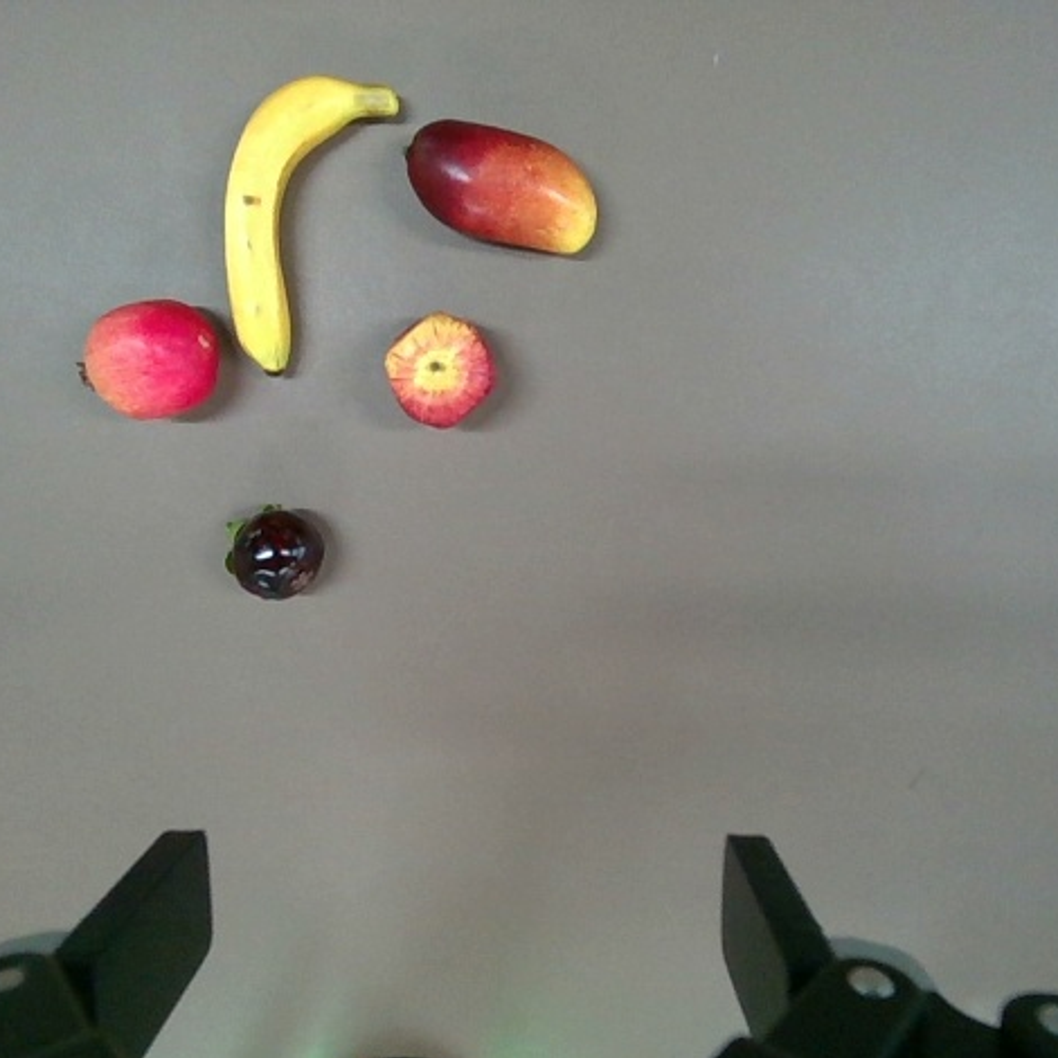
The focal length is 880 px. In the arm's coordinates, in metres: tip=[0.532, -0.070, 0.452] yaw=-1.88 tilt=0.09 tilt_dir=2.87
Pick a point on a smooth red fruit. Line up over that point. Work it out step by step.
Smooth red fruit: pixel (500, 185)
Spot straight below the gripper: (503, 523)
Offset right in the picture ≈ 0.005 m
Offset up in the picture ≈ 0.212 m
Picture right, in the arm's axes = (cos(yaw), sin(yaw)) = (cos(-1.88), sin(-1.88)) = (-0.304, -0.953)
Picture up, in the arm's axes = (-sin(yaw), cos(yaw)) = (0.953, -0.304)
Move = offset right × picture right + offset up × picture up = 0.005 × (-0.304, -0.953) + 0.212 × (0.953, -0.304) = (0.201, -0.069) m
Target = tip + move = (0.532, -0.070) + (0.201, -0.069) = (0.733, -0.139) m
Length of the move = √(0.201² + (-0.069)²) = 0.213 m
Lined up before moving (within 0.02 m)? 0.213 ≥ 0.02, so no
